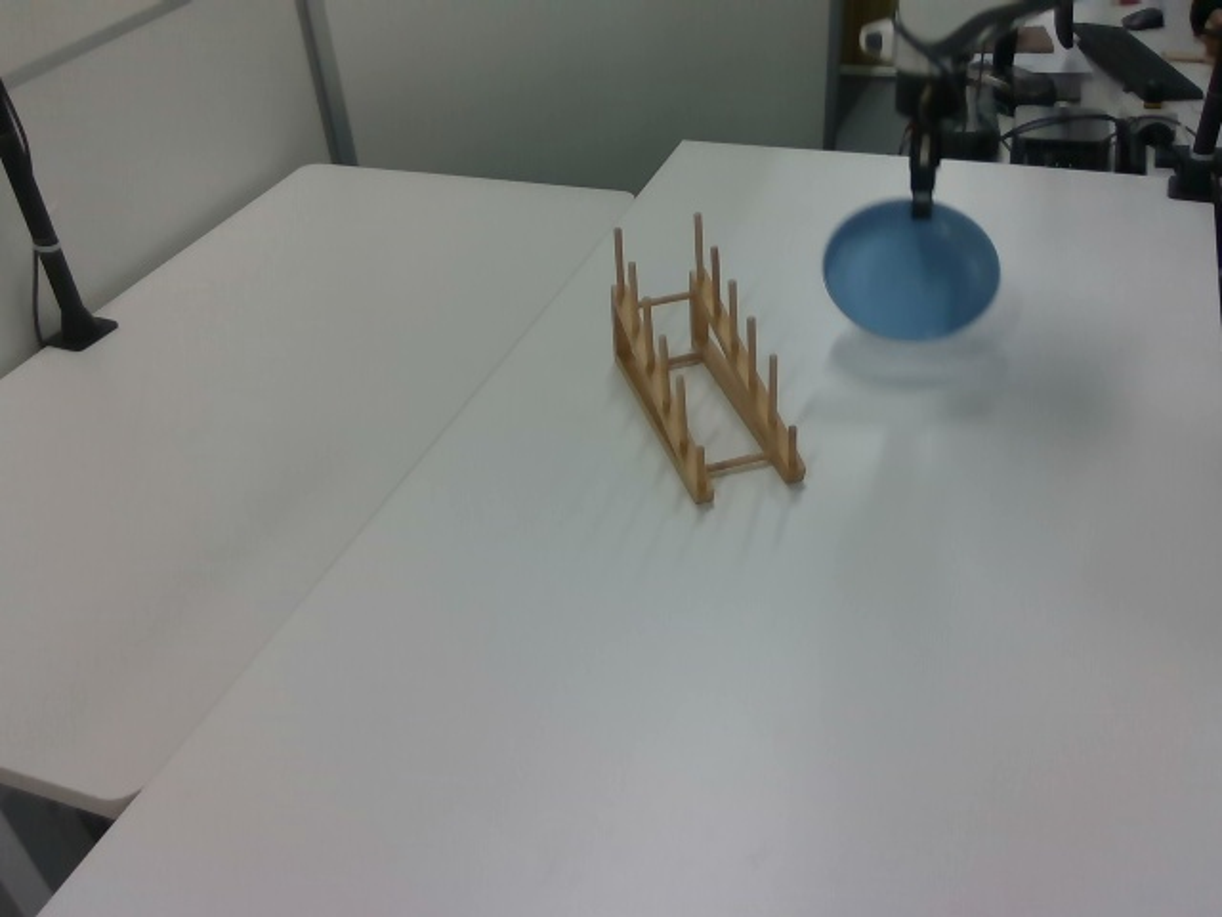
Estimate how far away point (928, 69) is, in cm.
123.6
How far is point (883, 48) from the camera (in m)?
1.280
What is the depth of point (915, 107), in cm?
127.3
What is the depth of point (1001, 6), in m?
1.046
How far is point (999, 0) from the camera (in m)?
1.044
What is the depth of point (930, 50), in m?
1.118
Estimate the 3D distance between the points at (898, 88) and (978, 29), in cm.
21.2
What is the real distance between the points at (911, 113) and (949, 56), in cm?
16.4
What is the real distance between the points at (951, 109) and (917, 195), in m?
0.113
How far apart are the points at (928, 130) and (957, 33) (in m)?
0.201
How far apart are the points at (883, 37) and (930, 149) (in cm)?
13.3
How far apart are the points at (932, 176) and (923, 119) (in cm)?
6.3
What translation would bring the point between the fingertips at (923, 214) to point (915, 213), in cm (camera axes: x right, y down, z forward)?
-1.1, 0.0, -0.9
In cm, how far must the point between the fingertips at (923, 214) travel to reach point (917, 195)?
3.7
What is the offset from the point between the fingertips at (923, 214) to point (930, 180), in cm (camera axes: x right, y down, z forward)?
-1.2, -2.2, -7.7
